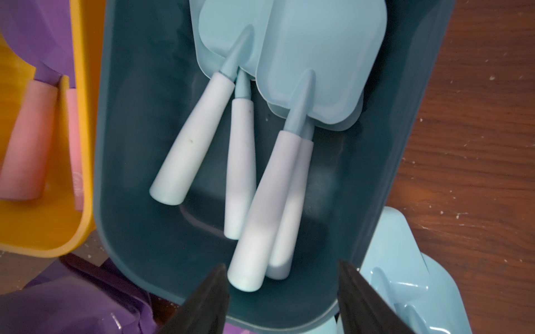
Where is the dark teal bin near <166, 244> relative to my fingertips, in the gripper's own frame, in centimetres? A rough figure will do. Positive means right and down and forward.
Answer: (-9, 3, 5)
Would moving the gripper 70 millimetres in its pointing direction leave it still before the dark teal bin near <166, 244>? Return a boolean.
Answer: False
